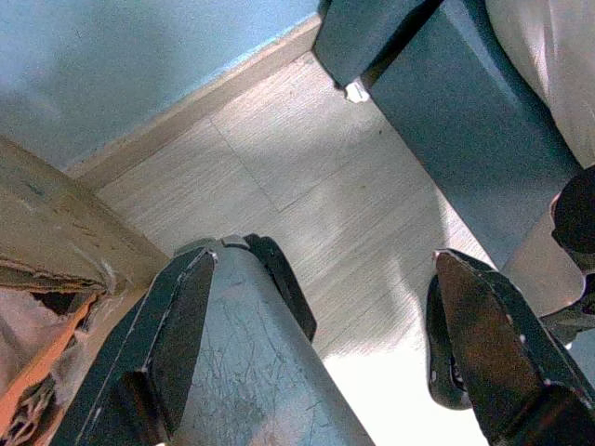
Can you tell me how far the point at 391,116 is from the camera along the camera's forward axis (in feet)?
1.866

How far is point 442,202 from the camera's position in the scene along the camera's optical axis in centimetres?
59.7

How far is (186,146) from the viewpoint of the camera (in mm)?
530

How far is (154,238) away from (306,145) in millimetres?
255

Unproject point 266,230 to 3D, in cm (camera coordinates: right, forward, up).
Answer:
(-4.7, 53.3, -1.6)

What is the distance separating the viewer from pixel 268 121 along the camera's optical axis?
572mm

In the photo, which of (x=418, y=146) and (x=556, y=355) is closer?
(x=556, y=355)

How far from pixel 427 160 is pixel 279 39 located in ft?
0.891

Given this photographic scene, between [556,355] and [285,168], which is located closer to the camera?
[556,355]

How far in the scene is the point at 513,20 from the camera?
349mm

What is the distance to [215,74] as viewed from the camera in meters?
0.475

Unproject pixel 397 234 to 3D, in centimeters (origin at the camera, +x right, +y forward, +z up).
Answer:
(14.8, 57.4, -2.3)

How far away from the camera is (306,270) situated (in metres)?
0.533

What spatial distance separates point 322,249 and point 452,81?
0.271 meters

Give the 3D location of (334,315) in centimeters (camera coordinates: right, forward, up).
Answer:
(4.9, 53.3, -13.5)

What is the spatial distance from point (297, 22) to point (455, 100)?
0.230 metres

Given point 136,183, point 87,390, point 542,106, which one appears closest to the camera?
point 87,390

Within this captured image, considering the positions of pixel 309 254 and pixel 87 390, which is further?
pixel 309 254

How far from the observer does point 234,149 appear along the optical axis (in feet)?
1.807

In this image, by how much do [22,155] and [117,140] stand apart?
0.132m

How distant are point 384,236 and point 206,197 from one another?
26.5cm

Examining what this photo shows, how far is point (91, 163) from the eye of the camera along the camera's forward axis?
0.444 metres

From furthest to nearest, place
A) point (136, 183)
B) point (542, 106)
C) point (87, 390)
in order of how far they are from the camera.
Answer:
point (136, 183), point (542, 106), point (87, 390)
